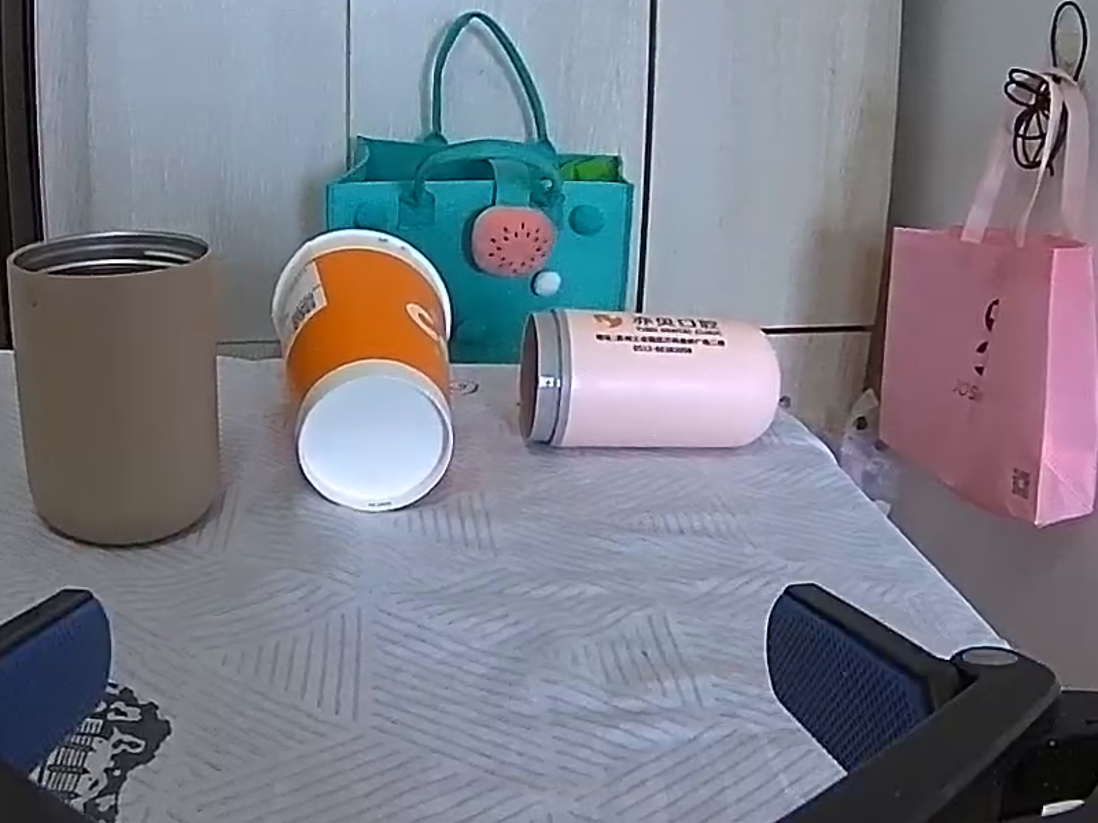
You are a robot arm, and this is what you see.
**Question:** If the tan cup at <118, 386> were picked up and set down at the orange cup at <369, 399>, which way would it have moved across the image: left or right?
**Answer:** Right

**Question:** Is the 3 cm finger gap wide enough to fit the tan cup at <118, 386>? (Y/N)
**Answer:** N

